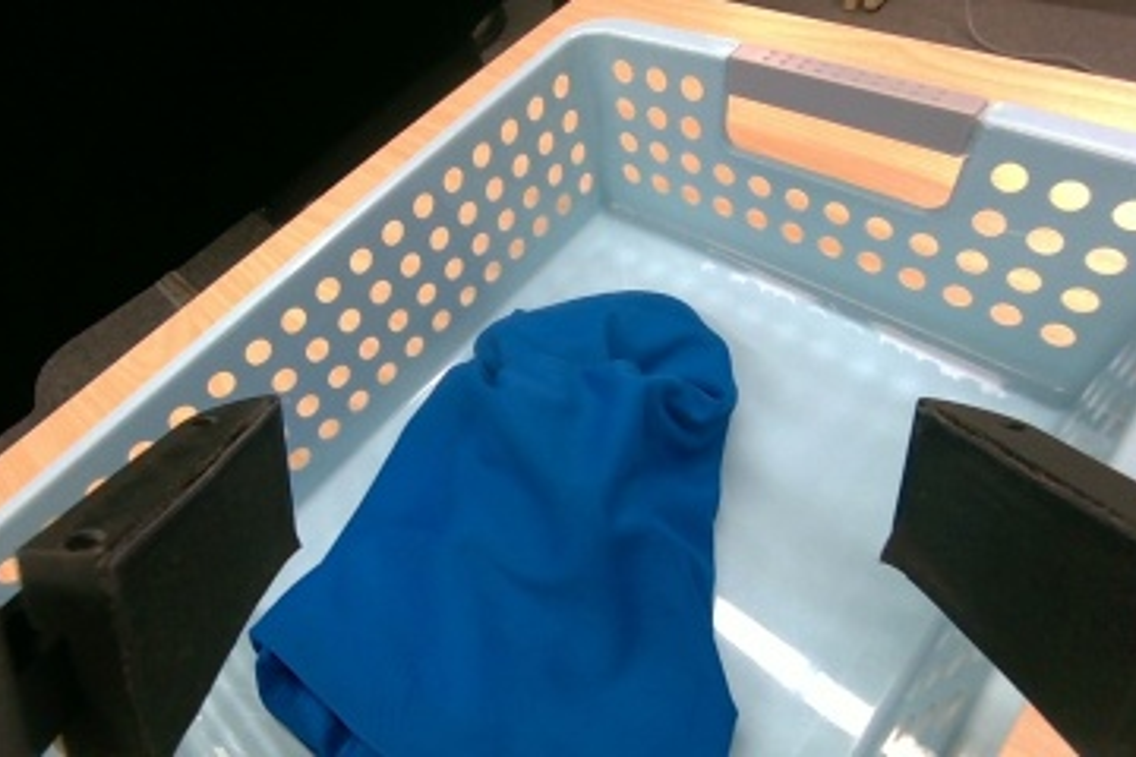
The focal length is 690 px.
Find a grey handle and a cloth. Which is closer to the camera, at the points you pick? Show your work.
Grey handle: pixel (856, 80), depth ≈ 20.4 cm
Cloth: pixel (553, 534), depth ≈ 17.8 cm
Comparison: 17.8 < 20.4
Answer: cloth
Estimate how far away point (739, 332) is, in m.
0.260
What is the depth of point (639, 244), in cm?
29.7
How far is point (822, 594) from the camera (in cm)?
20.3
